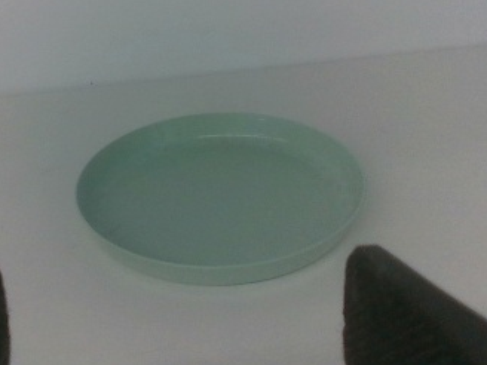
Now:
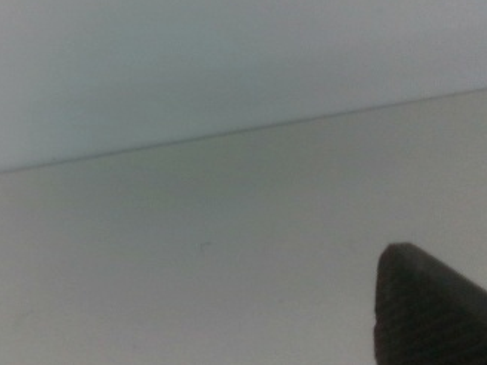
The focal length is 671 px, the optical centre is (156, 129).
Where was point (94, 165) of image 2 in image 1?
[128, 85]
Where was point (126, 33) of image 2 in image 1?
out of view
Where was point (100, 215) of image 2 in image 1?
[130, 112]
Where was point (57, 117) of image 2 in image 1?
[96, 28]
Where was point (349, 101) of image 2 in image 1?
[382, 38]
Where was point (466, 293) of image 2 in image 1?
on the gripper
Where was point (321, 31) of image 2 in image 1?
out of view
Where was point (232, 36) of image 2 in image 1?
out of view
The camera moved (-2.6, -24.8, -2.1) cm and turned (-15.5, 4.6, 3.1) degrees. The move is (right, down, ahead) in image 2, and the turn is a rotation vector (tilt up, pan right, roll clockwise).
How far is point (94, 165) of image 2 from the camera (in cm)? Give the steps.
In image 1: (128, 85)
Lens distortion: small
Without the rotation = (128, 85) rotated by (15.5, -4.6, -3.1) degrees = (63, -103)
Parallax in y = -103 - 165 = -268 px
Pixels from centre = -103 - 129 = -232 px
Depth = (focal length × move down - pixels from centre × move ahead) / parallax = (671 × (-24.8) - (-232) × (-2.1)) / (-268) = (-16640.8 - 487.2) / (-268) = -17128 / (-268) = 63.9 cm
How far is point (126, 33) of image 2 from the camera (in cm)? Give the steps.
In image 1: out of view, so can't triangulate
Depth ≈ 56.0 cm
